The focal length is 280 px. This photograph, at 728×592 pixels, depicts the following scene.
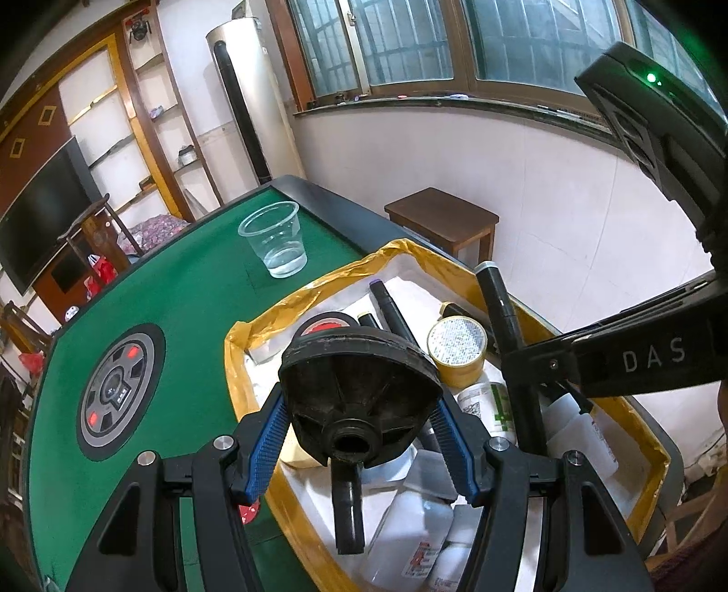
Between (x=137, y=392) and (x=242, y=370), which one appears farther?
(x=137, y=392)

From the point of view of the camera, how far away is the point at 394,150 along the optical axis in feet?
3.708

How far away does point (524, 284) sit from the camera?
935 mm

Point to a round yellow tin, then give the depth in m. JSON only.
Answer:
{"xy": [457, 343], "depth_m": 0.170}

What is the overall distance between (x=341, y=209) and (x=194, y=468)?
1.383 feet

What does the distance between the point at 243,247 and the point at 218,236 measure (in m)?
0.121

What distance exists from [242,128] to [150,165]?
2.569ft

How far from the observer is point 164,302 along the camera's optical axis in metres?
0.379

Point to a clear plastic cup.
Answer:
(272, 241)

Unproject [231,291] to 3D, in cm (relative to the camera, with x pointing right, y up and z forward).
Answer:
(-17.2, 3.0, 34.9)

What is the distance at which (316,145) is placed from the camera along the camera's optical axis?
1.673 m

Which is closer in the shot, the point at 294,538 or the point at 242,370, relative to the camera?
the point at 294,538

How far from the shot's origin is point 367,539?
128 millimetres

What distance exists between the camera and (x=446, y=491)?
110 mm

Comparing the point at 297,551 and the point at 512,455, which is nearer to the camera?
the point at 512,455

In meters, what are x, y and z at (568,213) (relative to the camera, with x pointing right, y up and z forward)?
(0.619, 0.298, 0.622)

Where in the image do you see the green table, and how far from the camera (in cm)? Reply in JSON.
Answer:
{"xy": [181, 300], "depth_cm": 36.9}

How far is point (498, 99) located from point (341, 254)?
860 millimetres

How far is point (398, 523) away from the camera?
105mm

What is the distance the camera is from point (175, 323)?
0.332 meters
